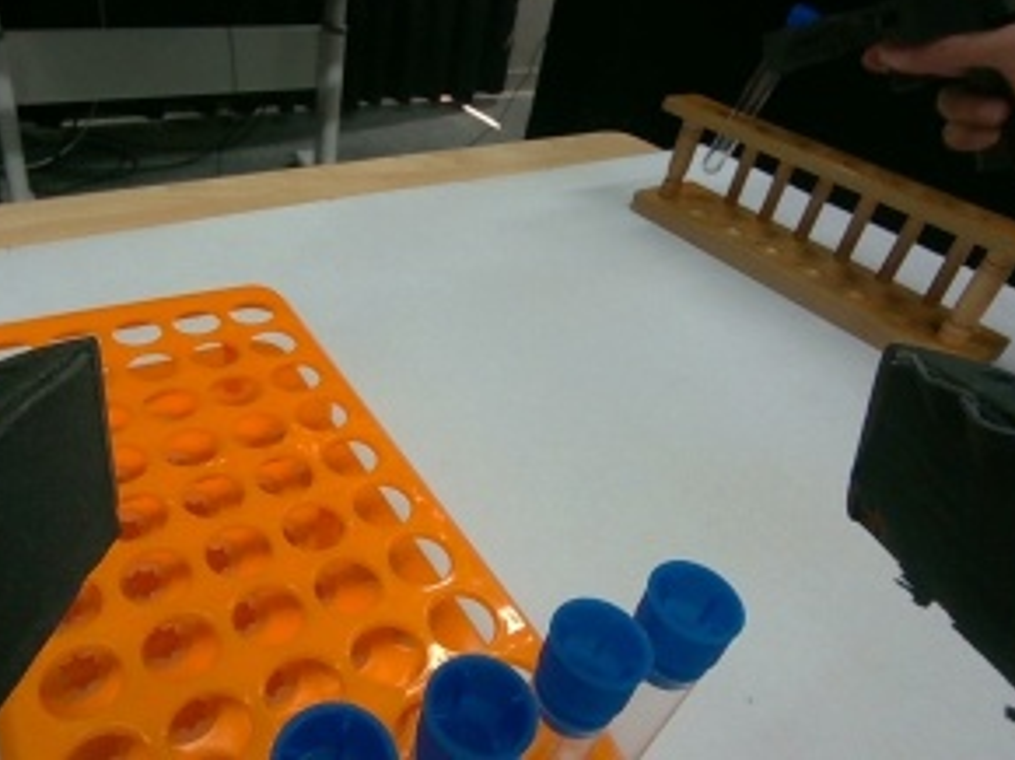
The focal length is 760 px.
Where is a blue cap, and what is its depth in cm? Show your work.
Location: (593, 670)
Opposite edges: (540, 652), (636, 687)
Span in the image = √((636 − 540)² + (687 − 652)²) = 102 px
True span ≈ 1.5 cm
Distance = focal length × true span / span in the image = 760 × 1.5 / 102 = 11.2 cm
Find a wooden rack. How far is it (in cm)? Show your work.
Location: (859, 295)
Opposite edges: (811, 308), (868, 164)
Span in the image = √((868 − 811)² + (308 − 164)²) = 155 px
True span ≈ 8.9 cm
Distance = focal length × true span / span in the image = 760 × 8.9 / 155 = 43.6 cm
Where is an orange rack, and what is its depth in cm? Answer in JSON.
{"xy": [292, 586], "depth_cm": 19.9}
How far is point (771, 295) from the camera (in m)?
0.484
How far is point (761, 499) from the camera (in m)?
0.325
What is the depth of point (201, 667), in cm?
18.3
